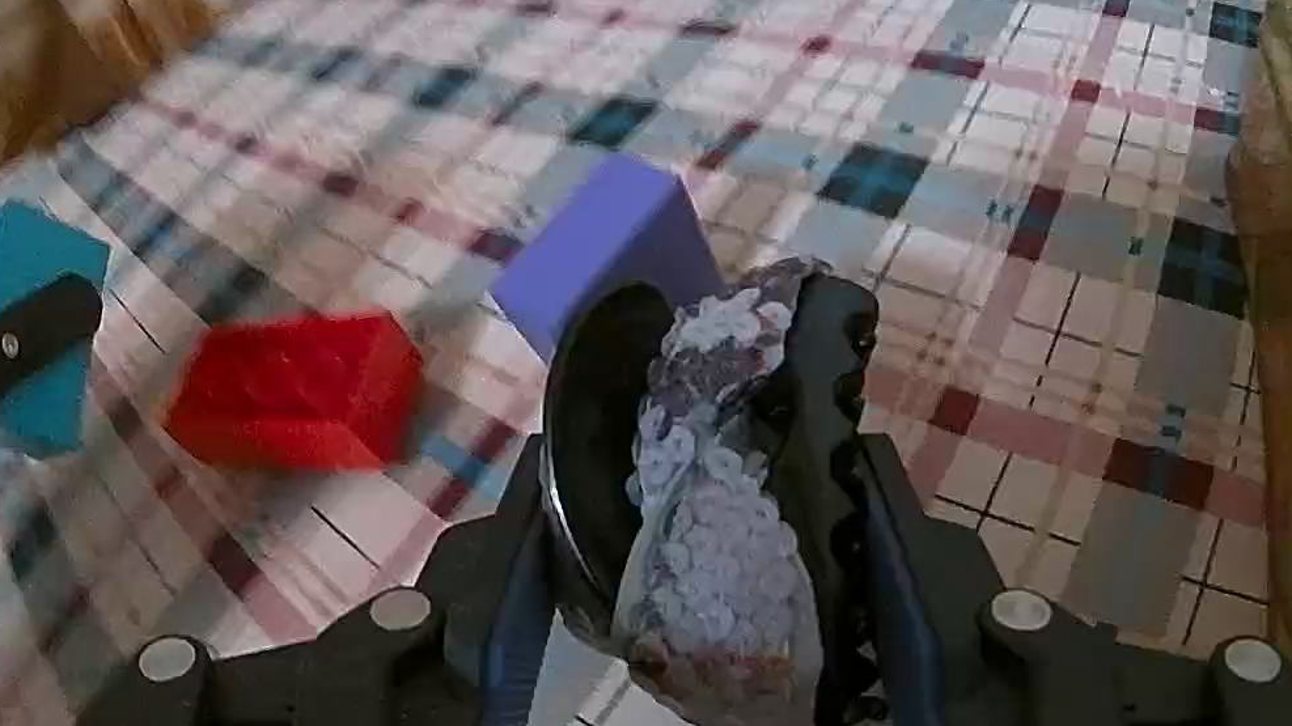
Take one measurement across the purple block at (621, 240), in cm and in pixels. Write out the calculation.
Actual size ~ 4.1 cm
Edges: (491, 294), (695, 211)
Size in pixels = sqrt((695 - 491)**2 + (294 - 211)**2) = 220 px
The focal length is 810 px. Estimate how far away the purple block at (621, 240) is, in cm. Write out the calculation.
Distance from the camera = focal length * actual size / size in pixels = 810 * 4.1 / 220 = 15.1 cm
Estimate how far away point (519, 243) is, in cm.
21.0
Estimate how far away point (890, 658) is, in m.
0.081
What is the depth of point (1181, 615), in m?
0.108
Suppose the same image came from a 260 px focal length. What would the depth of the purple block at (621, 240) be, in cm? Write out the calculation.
Distance from the camera = focal length * actual size / size in pixels = 260 * 4.1 / 220 = 4.8 cm
